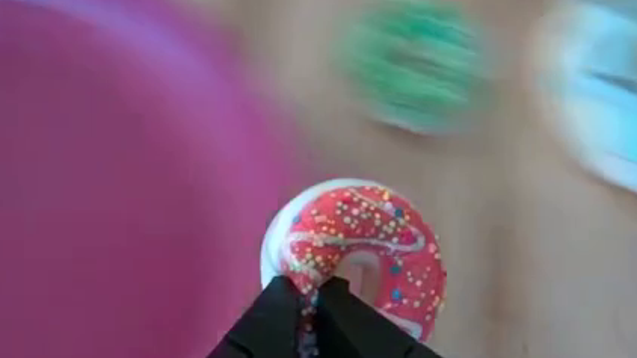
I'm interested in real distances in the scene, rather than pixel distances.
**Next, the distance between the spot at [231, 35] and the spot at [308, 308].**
~12.5 cm

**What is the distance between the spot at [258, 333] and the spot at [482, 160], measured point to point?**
~14.6 cm

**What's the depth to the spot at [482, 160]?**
~19.8 cm

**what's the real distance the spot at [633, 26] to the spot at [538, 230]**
~9.0 cm

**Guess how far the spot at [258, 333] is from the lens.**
~7.5 cm

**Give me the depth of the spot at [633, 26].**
~21.1 cm

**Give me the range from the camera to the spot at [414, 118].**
~19.4 cm

